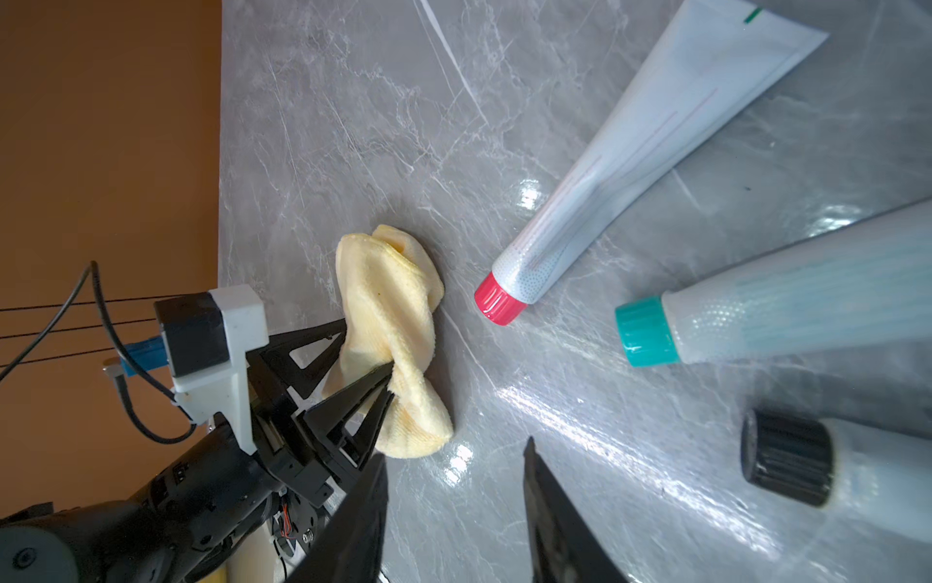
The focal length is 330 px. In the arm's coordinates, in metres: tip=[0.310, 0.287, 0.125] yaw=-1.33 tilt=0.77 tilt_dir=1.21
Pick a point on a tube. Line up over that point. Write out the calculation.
Tube: pixel (840, 290)
Going straight down, the gripper lands at: (583, 374)
Gap right in the image ≈ 0.088 m
Gap up in the image ≈ 0.049 m
Image right, in the arm's axes = (cos(yaw), sin(yaw)) = (cos(-1.33), sin(-1.33)) = (0.238, -0.971)
Image up, in the arm's axes = (-sin(yaw), cos(yaw)) = (0.971, 0.238)
Move = gap right × image right + gap up × image up = 0.088 × (0.238, -0.971) + 0.049 × (0.971, 0.238) = (0.069, -0.074) m
Target = tip + move = (0.310, 0.287) + (0.069, -0.074) = (0.379, 0.213) m
Length of the move = √(0.069² + (-0.074)²) = 0.101 m
Lined up before moving (within 0.02 m)? 0.101 ≥ 0.02, so no
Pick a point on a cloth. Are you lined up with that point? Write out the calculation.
Cloth: pixel (390, 282)
Going straight down, the gripper lands at: (583, 374)
Gap right in the image ≈ -0.126 m
Gap up in the image ≈ 0.043 m
Image right, in the arm's axes = (cos(yaw), sin(yaw)) = (cos(-1.33), sin(-1.33)) = (0.238, -0.971)
Image up, in the arm's axes = (-sin(yaw), cos(yaw)) = (0.971, 0.238)
Move = gap right × image right + gap up × image up = -0.126 × (0.238, -0.971) + 0.043 × (0.971, 0.238) = (0.012, 0.133) m
Target = tip + move = (0.310, 0.287) + (0.012, 0.133) = (0.322, 0.420) m
Length of the move = √(0.012² + 0.133²) = 0.134 m
Lined up (within 0.02 m)? 0.134 ≥ 0.02, so no
